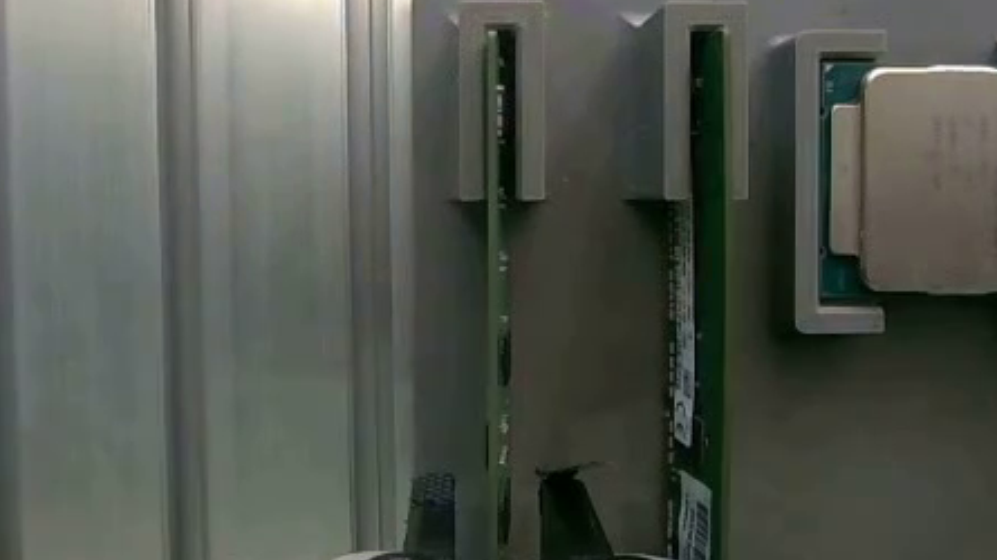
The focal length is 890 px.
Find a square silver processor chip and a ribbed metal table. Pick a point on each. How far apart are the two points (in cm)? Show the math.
Square silver processor chip: at (955, 178), depth ≈ 16.6 cm
Ribbed metal table: at (84, 234), depth ≈ 18.3 cm
Difference across the image ≈ 17.2 cm
Depth difference = 18.3 − 16.6 = 1.7 cm
Straight-line distance = √(difference across the image² + depth difference²) = √(17.2² + 1.7²) = 17.3 cm
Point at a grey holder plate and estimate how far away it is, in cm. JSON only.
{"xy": [597, 343], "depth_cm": 17.9}
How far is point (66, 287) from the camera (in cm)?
18.3
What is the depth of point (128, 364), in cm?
18.4
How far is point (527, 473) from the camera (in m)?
0.179
